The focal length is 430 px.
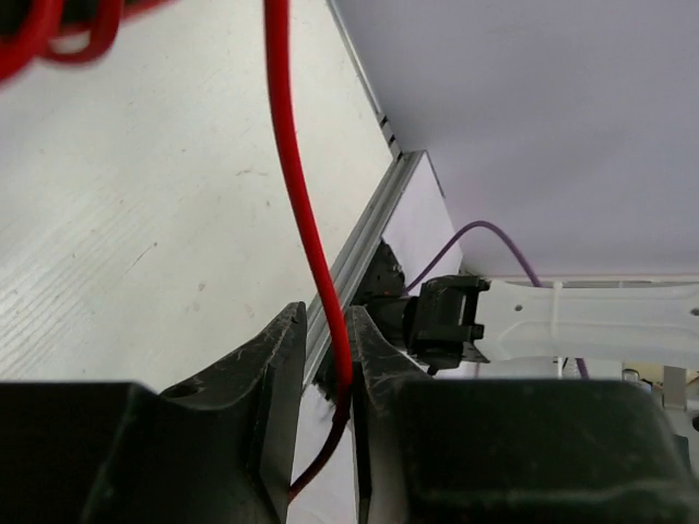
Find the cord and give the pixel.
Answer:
(295, 185)

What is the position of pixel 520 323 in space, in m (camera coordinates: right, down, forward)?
(0.154, 0.050, 0.368)

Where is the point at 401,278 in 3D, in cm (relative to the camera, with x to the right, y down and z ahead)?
(8.0, 1.7, 57.1)

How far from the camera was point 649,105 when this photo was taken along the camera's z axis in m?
0.489

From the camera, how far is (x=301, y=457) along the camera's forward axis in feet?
1.335

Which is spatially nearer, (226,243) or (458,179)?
(226,243)

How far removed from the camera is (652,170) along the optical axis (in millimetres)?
545

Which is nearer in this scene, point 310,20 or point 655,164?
point 310,20

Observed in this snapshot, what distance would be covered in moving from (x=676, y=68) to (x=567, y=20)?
4.97 inches

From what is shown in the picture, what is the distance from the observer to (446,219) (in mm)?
723

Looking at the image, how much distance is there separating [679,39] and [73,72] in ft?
1.803

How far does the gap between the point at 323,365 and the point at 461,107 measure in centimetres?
38.6

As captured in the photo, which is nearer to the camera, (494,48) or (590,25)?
(590,25)

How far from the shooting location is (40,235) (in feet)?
0.768

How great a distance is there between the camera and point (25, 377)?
0.227m

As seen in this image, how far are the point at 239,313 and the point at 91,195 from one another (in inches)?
5.59

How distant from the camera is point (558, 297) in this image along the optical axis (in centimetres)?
36.0

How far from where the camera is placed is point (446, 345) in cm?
40.5
